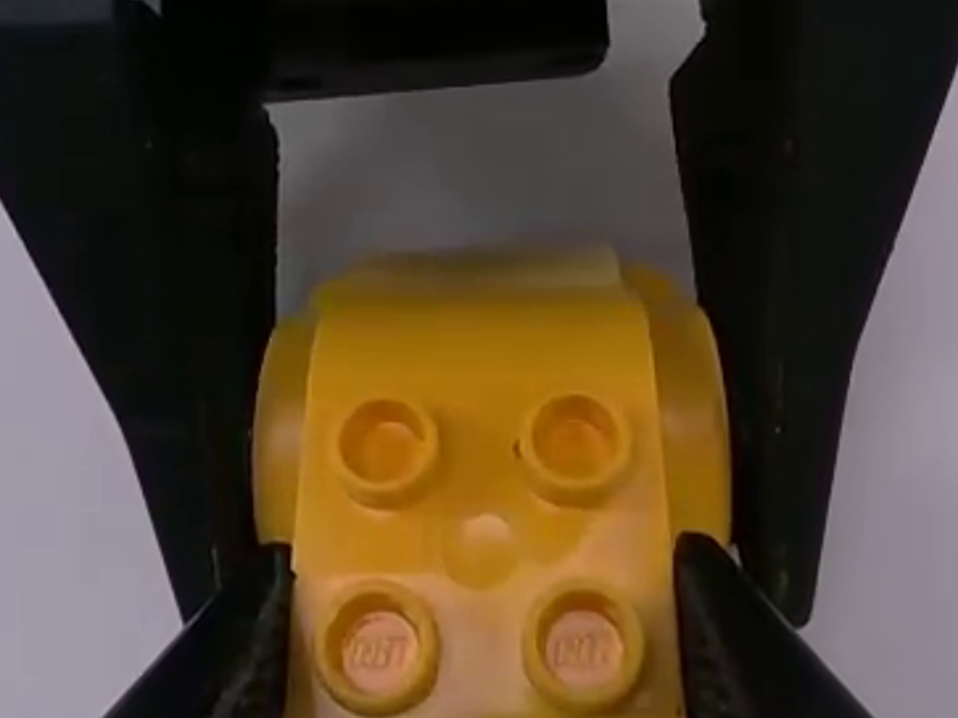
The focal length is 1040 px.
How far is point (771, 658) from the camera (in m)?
0.069
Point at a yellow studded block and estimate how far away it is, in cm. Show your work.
Location: (481, 545)
Edges: (291, 549), (671, 549)
Apparent span = 671 − 291 = 380 px
Actual span ≈ 3.2 cm
Distance = focal length × actual span ÷ apparent span = 1040 × 3.2 ÷ 380 = 8.8 cm
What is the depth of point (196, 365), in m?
0.105
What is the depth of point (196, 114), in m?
0.100
